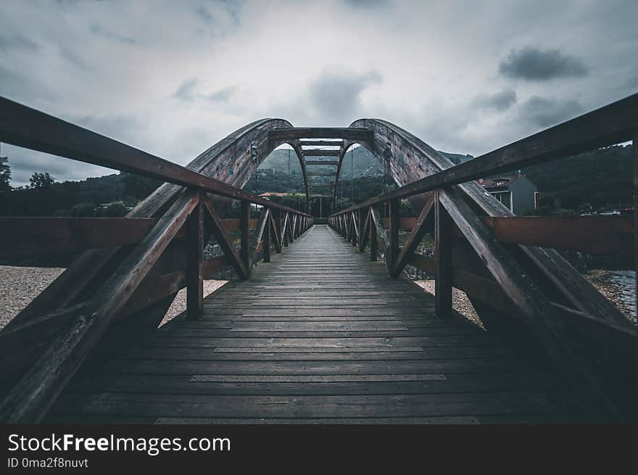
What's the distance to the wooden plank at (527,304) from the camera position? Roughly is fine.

5 ft

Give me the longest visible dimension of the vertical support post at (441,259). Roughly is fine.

3 ft

